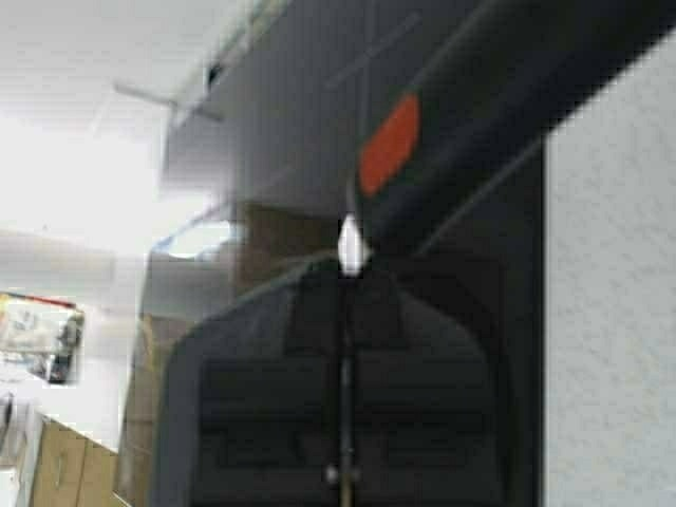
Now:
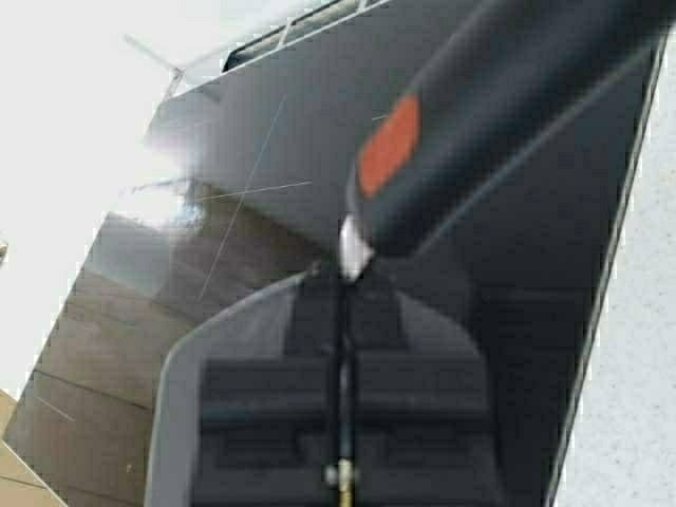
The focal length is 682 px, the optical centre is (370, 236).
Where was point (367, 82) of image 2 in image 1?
[317, 52]
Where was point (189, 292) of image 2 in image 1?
[220, 306]
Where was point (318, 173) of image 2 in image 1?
[295, 156]
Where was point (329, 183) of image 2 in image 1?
[305, 162]
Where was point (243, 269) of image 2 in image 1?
[256, 270]
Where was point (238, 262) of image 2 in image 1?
[251, 265]
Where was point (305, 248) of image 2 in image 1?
[298, 232]
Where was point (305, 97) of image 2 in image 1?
[273, 87]
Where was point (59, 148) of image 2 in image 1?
[101, 210]
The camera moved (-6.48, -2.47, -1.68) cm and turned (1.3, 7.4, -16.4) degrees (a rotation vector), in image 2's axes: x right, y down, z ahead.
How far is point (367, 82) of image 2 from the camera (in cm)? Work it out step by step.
In image 1: (317, 52)
Lens distortion: small
Without the rotation = (317, 52) rotated by (-1.3, -7.4, 16.4) degrees = (282, 46)
Shift in x = 282 - 367 = -85 px
Pixels from centre = 282 - 370 = -88 px
Depth = (focal length · move right - pixels from centre · move ahead) / shift = (682 · (-6.48) - (-88) · (-1.68)) / (-85) = (-4419.36 - 147.84) / (-85) = -4567.2 / (-85) = 53.7 cm
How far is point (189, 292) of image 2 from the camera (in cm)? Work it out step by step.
In image 1: (220, 306)
Lens distortion: small
Without the rotation = (220, 306) rotated by (-1.3, -7.4, 16.4) degrees = (108, 265)
Shift in x = 108 - 189 = -81 px
Pixels from centre = 108 - 370 = -262 px
Depth = (focal length · move right - pixels from centre · move ahead) / shift = (682 · (-6.48) - (-262) · (-1.68)) / (-81) = (-4419.36 - 440.16) / (-81) = -4859.52 / (-81) = 60.0 cm
